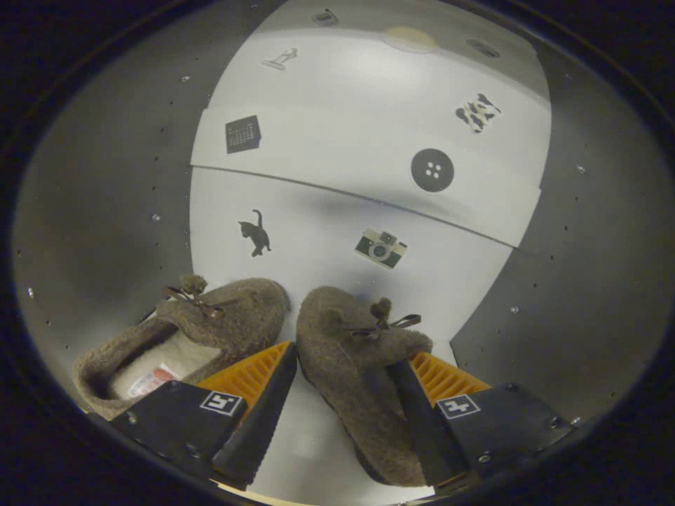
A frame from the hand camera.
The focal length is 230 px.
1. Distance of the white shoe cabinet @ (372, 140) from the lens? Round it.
0.17 meters
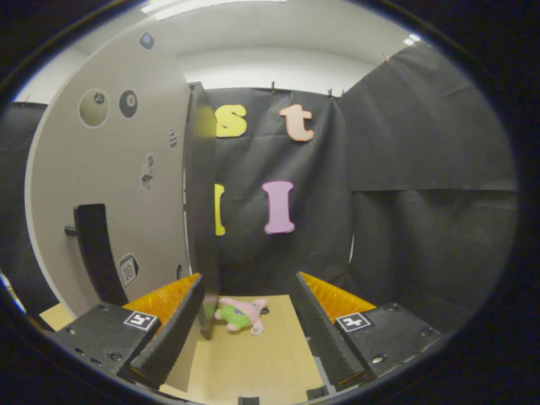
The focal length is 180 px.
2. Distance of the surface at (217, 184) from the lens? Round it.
0.91 meters
